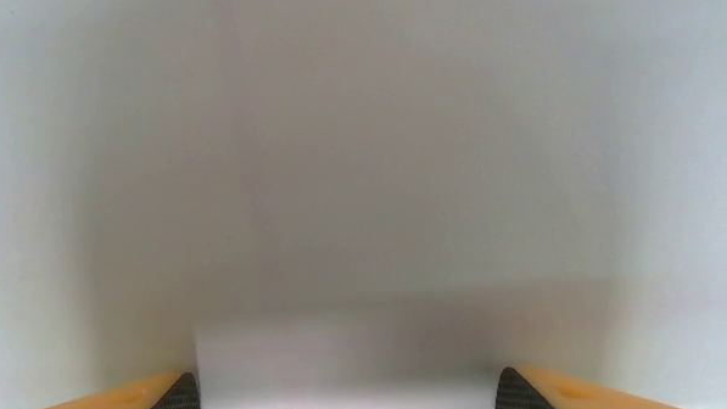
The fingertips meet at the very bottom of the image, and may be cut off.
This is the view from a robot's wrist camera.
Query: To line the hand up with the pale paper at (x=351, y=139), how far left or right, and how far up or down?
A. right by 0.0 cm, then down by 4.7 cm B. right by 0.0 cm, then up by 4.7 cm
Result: B.
